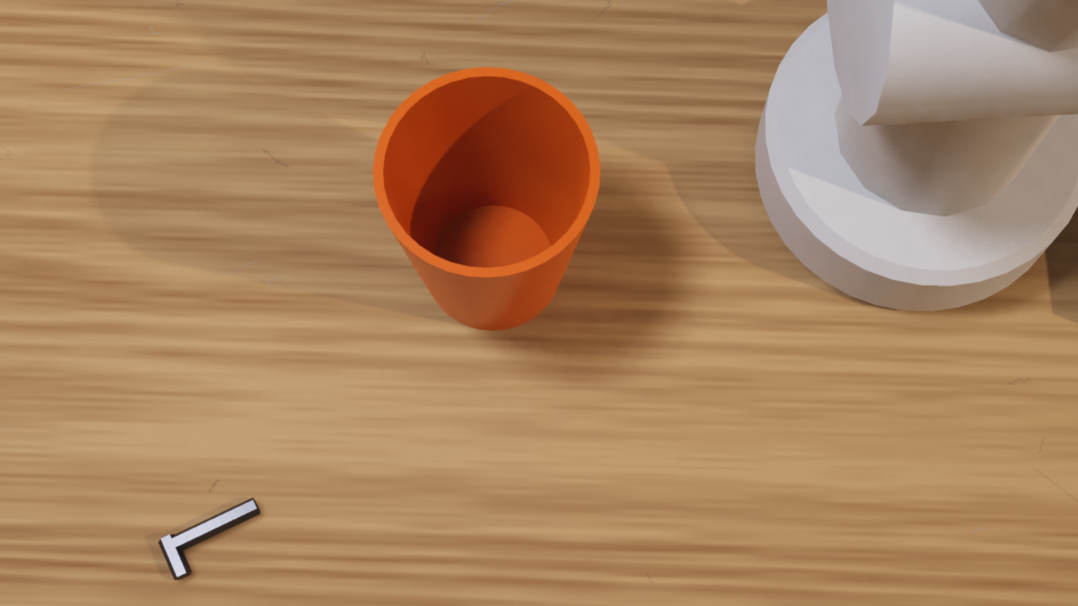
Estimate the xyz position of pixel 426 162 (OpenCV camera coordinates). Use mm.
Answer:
(-36, -45, 531)

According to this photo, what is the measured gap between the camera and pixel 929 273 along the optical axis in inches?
21.16

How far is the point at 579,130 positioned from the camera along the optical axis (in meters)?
0.50

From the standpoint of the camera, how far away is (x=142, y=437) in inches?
21.83

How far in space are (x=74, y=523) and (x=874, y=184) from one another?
0.934 ft

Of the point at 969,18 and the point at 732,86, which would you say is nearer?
the point at 969,18

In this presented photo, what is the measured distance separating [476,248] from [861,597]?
17.3cm

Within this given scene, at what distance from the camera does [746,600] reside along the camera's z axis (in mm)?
538

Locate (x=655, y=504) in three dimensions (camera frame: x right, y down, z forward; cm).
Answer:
(3.9, 6.7, 54.8)

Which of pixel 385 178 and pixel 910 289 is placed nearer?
pixel 385 178

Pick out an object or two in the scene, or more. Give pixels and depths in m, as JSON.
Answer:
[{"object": "hex key", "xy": [202, 534], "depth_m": 0.539}]

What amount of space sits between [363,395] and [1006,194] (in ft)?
0.73

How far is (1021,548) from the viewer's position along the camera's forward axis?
0.54 metres

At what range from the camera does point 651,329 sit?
56.7 centimetres

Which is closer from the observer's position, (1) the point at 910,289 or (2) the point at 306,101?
(1) the point at 910,289

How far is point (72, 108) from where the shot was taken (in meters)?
0.59

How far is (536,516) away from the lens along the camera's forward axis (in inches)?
21.52

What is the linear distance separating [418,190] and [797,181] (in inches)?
4.90
